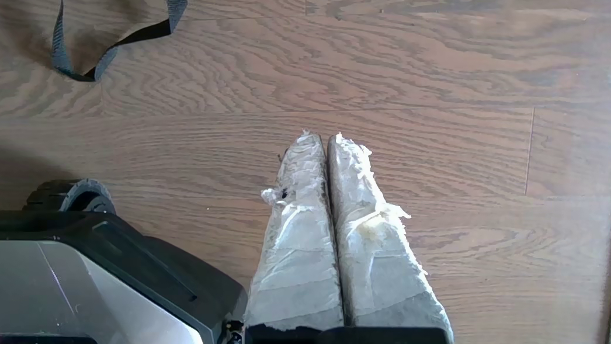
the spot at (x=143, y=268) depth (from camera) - 36.2cm
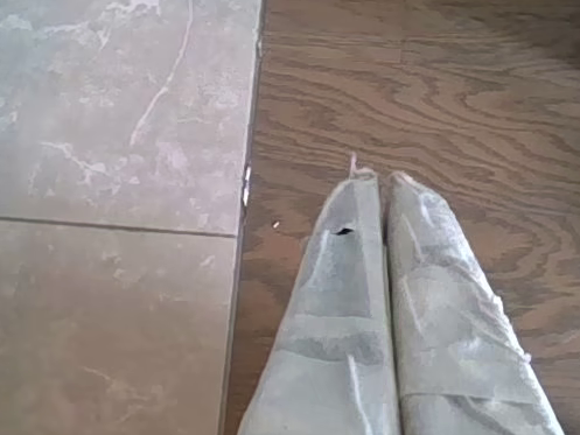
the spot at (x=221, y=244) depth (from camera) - 65.3cm
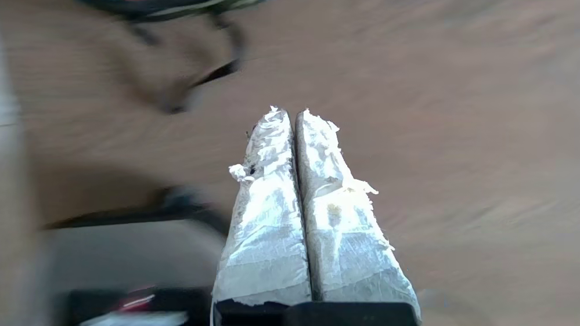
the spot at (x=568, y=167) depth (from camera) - 64.6cm
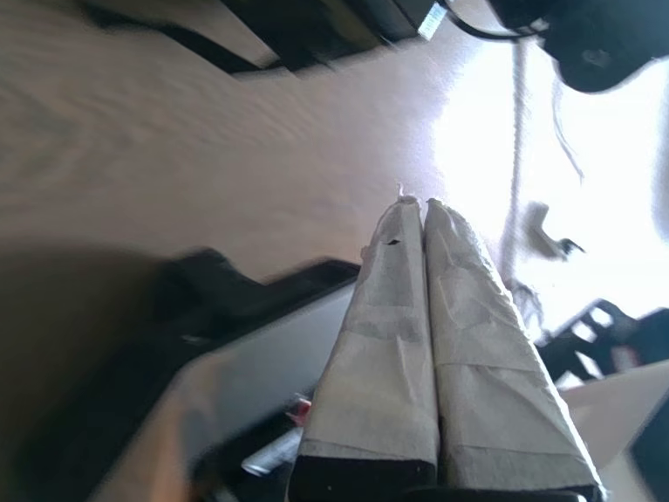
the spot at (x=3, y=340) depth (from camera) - 61.3cm
